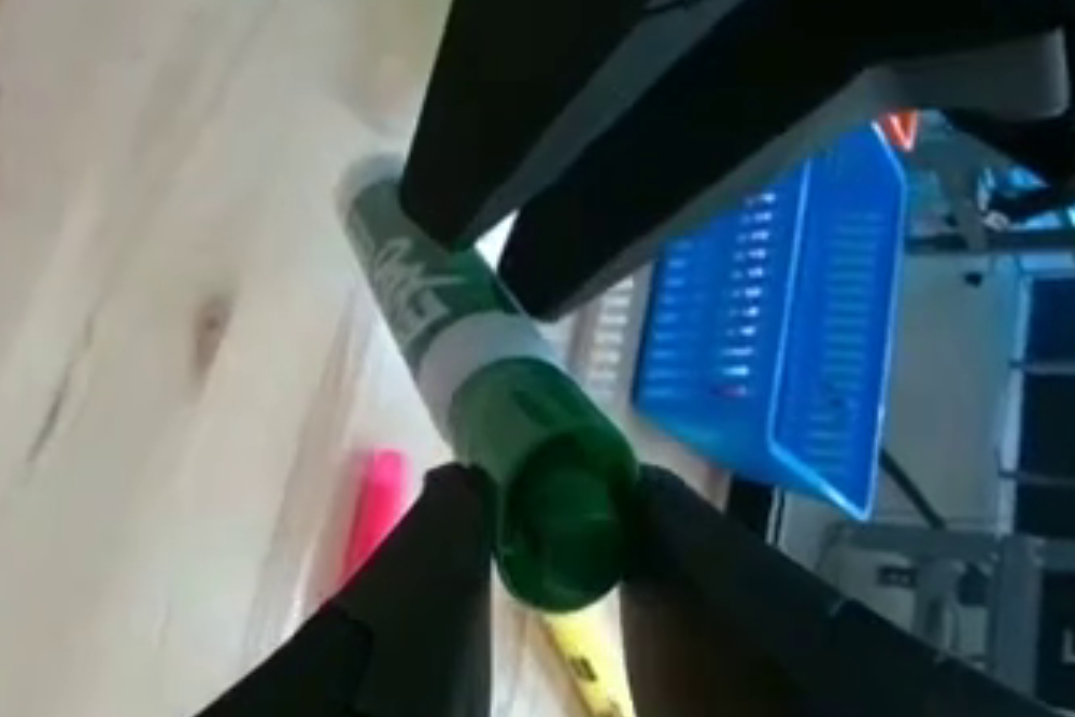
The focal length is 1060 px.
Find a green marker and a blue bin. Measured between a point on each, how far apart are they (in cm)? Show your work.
Green marker: pixel (524, 427), depth ≈ 10.6 cm
Blue bin: pixel (769, 324), depth ≈ 34.3 cm
Gap across the image ≈ 9.3 cm
Depth gap = 34.3 - 10.6 = 23.7 cm
Distance = √(gap across the image² + depth gap²) = √(9.3² + 23.7²) = 25.5 cm
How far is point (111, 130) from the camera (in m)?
0.207
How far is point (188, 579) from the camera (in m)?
0.223
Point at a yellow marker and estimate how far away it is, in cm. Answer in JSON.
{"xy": [582, 644], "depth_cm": 32.6}
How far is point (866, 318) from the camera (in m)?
0.435
